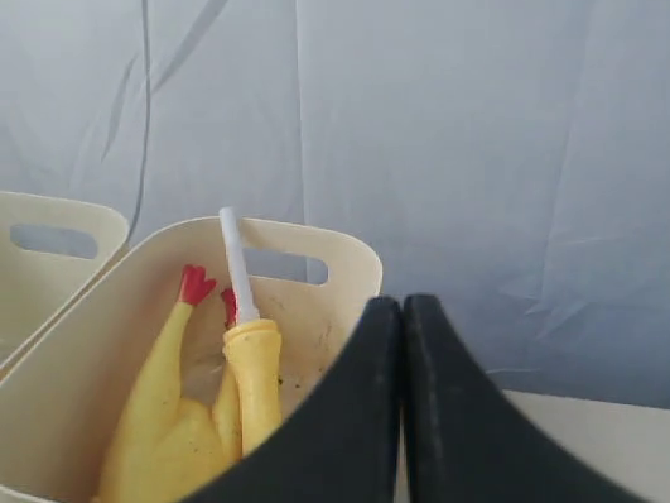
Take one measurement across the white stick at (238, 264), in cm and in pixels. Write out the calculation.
True size ≈ 8.8 cm
Opposite edges: (229, 208), (248, 321)
Apparent size = √((248 - 229)² + (321 - 208)²) = 115 px
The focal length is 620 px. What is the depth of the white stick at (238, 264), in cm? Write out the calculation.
Distance = focal length · true size / apparent size = 620 · 8.8 / 115 = 47.4 cm
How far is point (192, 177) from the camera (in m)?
0.631
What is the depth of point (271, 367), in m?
0.428
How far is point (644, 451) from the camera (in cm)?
49.4
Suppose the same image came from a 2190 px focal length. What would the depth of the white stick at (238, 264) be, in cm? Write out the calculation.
Distance = focal length · true size / apparent size = 2190 · 8.8 / 115 = 167.6 cm
